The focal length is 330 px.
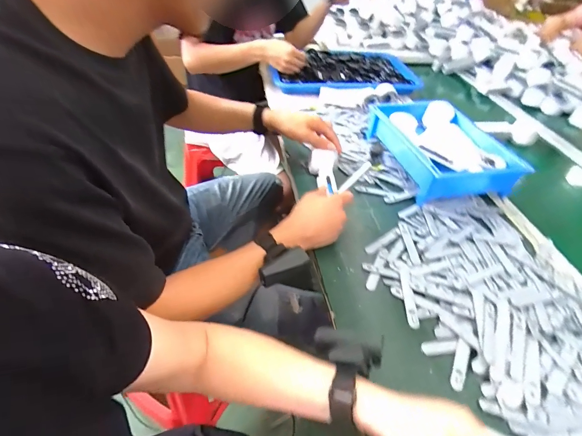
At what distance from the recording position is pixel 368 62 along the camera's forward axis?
1.183 metres

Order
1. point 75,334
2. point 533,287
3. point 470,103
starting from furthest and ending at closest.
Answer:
point 470,103 → point 533,287 → point 75,334

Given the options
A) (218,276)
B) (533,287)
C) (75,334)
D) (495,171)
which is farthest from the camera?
(495,171)

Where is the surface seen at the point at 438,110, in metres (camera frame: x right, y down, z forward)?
(0.361, -0.263, 0.811)

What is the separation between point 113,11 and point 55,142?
200 mm

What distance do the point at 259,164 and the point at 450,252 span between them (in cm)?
79.2

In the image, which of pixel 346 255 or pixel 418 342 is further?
pixel 346 255

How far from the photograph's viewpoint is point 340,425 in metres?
1.040

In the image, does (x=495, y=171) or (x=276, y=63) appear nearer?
(x=495, y=171)

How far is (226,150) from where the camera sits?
1.285m

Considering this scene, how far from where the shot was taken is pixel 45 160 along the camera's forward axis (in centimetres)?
27.9

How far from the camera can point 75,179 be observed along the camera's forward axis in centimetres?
30.4

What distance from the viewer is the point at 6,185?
0.273 m

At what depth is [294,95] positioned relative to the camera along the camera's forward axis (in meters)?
1.039

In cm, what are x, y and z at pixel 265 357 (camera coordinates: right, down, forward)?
(-2.6, 14.6, 34.6)

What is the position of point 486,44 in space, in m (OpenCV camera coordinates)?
(0.759, -0.676, 1.284)

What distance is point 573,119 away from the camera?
3.465ft

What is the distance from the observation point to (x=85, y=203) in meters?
0.315

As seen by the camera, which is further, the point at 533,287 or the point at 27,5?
the point at 533,287

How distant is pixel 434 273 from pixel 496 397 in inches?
7.14

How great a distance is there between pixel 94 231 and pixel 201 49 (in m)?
0.875

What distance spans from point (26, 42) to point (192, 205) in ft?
1.715

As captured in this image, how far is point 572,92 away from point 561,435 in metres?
1.163
